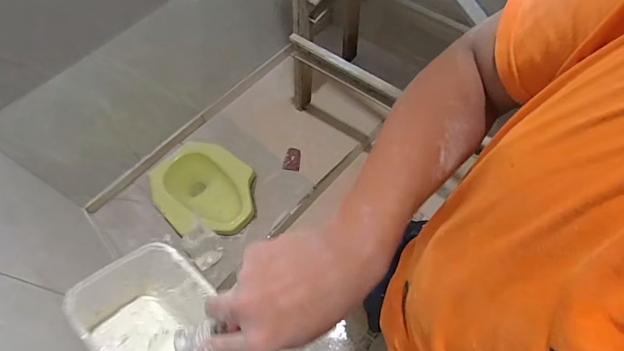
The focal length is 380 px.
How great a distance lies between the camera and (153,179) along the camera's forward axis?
1.59 m

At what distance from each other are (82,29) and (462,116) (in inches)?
50.90

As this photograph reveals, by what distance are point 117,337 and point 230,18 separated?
4.391ft

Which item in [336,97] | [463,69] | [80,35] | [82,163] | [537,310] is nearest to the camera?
[537,310]

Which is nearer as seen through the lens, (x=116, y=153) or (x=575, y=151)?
(x=575, y=151)

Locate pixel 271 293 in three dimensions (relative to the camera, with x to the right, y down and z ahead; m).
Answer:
(-0.030, 0.086, 0.279)

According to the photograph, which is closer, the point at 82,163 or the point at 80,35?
the point at 80,35

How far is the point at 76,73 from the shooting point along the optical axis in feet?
3.93

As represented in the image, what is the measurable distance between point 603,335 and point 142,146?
62.38 inches

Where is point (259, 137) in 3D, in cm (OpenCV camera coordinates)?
(-22.0, -15.8, 160.6)

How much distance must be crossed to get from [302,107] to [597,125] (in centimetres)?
152.8

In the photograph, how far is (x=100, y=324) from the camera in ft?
1.33

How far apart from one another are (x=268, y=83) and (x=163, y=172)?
0.60 m

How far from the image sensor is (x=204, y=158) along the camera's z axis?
64.49 inches

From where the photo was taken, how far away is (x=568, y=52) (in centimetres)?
26.8

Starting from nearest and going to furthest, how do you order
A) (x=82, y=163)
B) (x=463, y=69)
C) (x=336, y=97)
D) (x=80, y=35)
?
(x=463, y=69) → (x=80, y=35) → (x=82, y=163) → (x=336, y=97)

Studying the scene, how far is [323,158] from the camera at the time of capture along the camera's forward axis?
1.59 metres

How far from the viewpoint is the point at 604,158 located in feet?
0.73

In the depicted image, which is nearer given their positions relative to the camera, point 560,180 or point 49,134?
point 560,180

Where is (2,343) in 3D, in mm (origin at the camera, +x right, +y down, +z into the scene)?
(-447, 242, 549)

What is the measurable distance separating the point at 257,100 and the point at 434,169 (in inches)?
56.58

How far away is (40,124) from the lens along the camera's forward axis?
1208mm

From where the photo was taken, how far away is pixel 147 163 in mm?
1573
